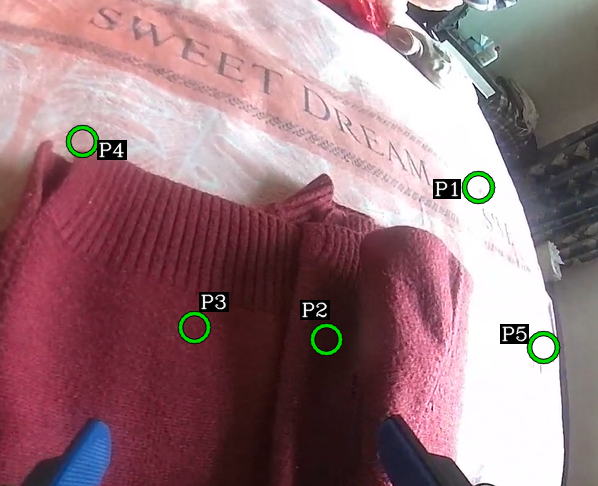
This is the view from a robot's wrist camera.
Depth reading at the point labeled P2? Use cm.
19.3 cm.
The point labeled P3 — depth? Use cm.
16.8 cm.
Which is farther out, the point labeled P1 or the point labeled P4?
The point labeled P1.
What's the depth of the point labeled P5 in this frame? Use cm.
57.6 cm.
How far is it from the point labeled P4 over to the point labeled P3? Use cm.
13.8 cm.
